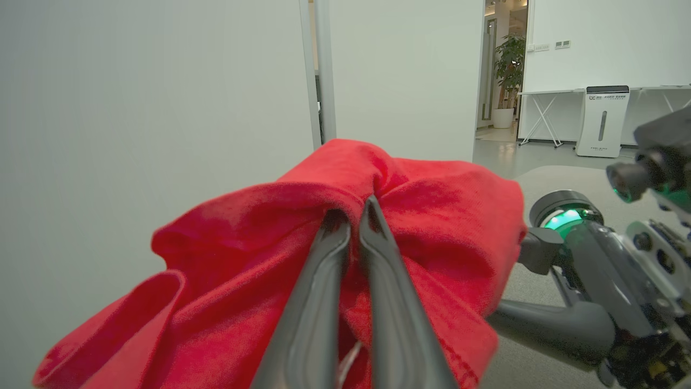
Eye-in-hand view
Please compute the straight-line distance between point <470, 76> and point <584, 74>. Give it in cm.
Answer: Point <584, 74> lies at a distance from point <470, 76> of about 273.3 centimeters.
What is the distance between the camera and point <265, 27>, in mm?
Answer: Point <265, 27> sits 602 millimeters from the camera.
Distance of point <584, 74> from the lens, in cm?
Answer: From the viewpoint of this photo, point <584, 74> is 285.9 centimeters away.
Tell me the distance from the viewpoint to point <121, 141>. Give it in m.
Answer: Measured from the camera, point <121, 141> is 0.468 meters away.
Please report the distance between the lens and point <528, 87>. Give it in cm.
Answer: Relative to the camera, point <528, 87> sits at a depth of 334.3 centimeters.
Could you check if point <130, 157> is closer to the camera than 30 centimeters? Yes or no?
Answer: no
